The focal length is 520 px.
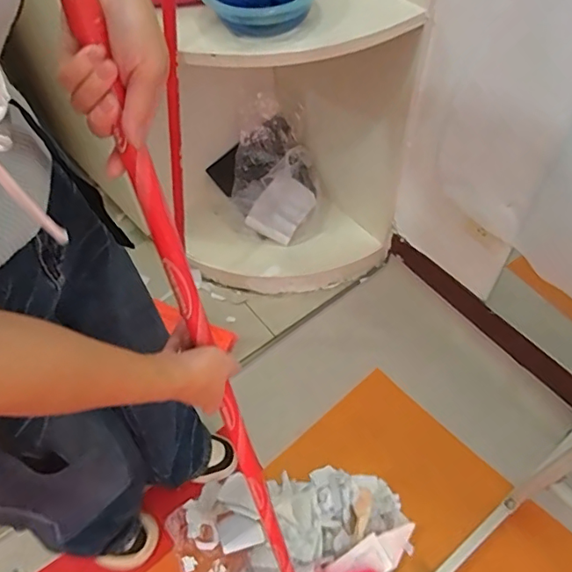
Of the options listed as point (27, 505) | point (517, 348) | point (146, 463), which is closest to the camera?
point (27, 505)

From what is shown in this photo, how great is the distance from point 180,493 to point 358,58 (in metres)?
1.001

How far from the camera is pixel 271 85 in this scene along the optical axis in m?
1.290

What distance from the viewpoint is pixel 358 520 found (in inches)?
38.23

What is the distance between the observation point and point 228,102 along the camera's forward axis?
130.3 cm

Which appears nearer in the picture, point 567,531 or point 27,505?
point 27,505

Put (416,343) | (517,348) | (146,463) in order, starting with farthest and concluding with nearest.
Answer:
(416,343) > (517,348) > (146,463)

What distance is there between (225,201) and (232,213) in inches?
1.40

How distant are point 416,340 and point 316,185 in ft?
1.552

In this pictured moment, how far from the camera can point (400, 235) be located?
129.6cm

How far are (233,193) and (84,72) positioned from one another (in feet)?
3.369

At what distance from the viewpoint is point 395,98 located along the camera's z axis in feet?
3.577

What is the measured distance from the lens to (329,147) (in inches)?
51.43

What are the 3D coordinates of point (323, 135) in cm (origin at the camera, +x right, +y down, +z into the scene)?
(9.7, -38.5, 130.9)

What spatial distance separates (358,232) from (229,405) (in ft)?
2.932

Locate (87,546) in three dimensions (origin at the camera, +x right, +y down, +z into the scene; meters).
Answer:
(-0.357, 0.468, 0.939)

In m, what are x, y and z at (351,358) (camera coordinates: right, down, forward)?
(0.159, 0.175, 1.272)

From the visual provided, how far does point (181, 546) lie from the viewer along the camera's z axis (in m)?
1.025

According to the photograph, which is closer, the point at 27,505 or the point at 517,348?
the point at 27,505

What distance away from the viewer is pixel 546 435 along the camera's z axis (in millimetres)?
1120

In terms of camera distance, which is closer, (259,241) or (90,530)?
(90,530)

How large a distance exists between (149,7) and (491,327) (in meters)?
1.064

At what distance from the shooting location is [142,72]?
1.146 ft
